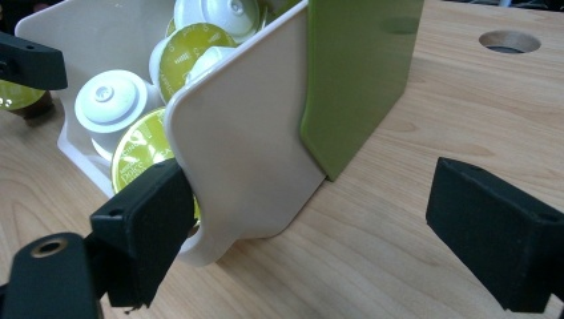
| the spot at column 297, row 24 distance from viewpoint (cm) | 9.0 |
| 3D distance between the spot at column 555, row 190 and the spot at column 562, row 112 (cm) | 8.0 |
| measured depth of the spot at column 415, row 259 (cm) | 14.9 |
| the spot at column 562, row 112 observed depth (cm) | 20.7 |
| nearer to lens (the spot at column 474, row 16 / the spot at column 555, row 190) | spot at column 555, row 190 |
| sensor-to-spot at column 176, row 303 distance (cm) | 15.0 |
| distance from camera to the spot at column 280, row 253 (cm) | 16.1 |
